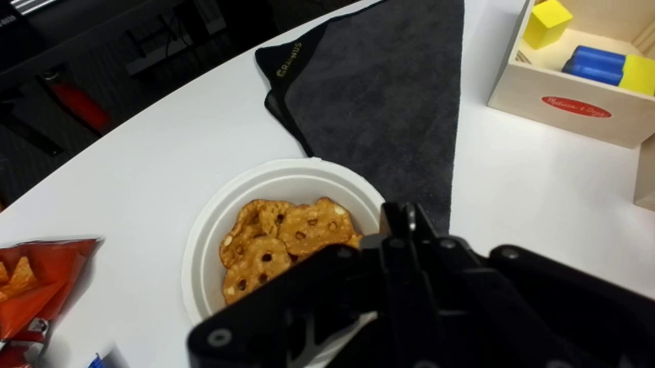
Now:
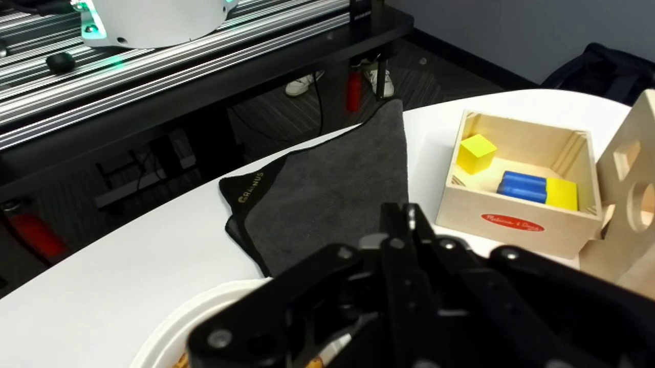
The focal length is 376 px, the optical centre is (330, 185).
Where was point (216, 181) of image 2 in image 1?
[251, 51]
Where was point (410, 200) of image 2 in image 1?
[462, 78]
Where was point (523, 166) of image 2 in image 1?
[599, 40]
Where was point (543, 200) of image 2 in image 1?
[617, 82]
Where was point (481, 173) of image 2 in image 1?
[548, 47]
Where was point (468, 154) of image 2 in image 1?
[538, 24]
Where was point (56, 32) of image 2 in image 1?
out of view
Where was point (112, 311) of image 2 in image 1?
[164, 181]
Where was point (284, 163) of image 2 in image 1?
[324, 32]
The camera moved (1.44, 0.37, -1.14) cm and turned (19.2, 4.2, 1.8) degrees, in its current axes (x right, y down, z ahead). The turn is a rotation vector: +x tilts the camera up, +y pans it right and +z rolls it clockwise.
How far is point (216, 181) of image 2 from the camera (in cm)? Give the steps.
In image 1: (251, 51)
Lens distortion: small
With the camera's turn undone = (251, 51) rotated by (-19.2, -4.2, -1.8) degrees = (225, 184)
Parallax in x = 225 - 216 = 9 px, too small to triangulate
Depth by eye ≈ 45.1 cm
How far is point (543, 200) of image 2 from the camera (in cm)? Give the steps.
In image 1: (617, 82)
Lens distortion: small
With the camera's turn undone = (617, 82) rotated by (-19.2, -4.2, -1.8) degrees = (565, 205)
Parallax in x = 565 - 543 = 22 px
Pixels from centre = 565 - 330 = 235 px
Depth = (focal length × move right - pixels from centre × move ahead) / parallax = (376 × 1.44 - 235 × (-1.14)) / 22 = (541.44 - (-267.9)) / 22 = 809.34 / 22 = 36.8 cm
